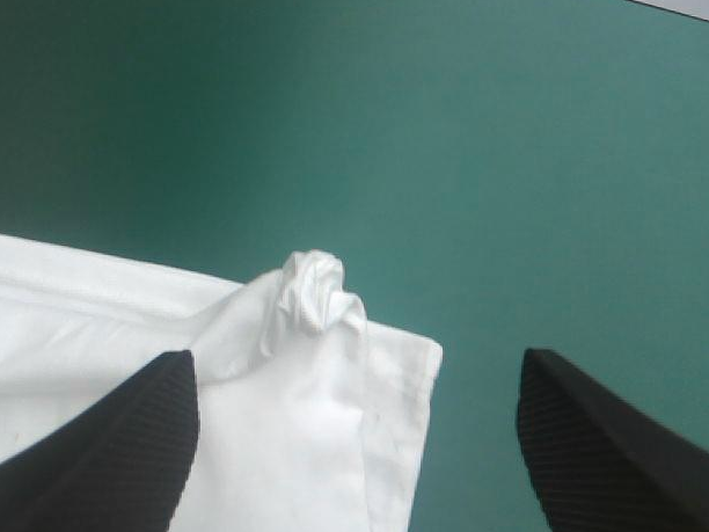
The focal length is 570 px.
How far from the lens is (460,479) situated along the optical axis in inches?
10.54

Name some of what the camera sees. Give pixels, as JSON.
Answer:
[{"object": "T-shirt", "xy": [315, 292]}]

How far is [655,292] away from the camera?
312 millimetres

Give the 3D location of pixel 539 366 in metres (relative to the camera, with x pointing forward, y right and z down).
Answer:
(0.110, 0.035, 0.019)

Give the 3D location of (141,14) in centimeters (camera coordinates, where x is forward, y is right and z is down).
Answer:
(32.8, -12.4, -14.6)

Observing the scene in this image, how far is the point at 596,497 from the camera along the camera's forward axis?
0.09m

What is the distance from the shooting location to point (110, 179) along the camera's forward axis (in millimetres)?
292

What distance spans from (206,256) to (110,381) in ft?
0.24

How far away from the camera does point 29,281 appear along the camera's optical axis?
0.27 m

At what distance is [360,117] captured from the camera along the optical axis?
1.058 feet

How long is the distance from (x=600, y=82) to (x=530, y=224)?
110mm

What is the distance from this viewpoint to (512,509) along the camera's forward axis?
0.27 m

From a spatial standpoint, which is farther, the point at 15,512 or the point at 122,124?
the point at 122,124

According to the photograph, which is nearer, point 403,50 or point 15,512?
point 15,512

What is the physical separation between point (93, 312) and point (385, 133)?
177 millimetres

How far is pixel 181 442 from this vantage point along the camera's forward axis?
4.45 inches

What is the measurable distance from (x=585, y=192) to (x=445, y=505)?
18.4 centimetres
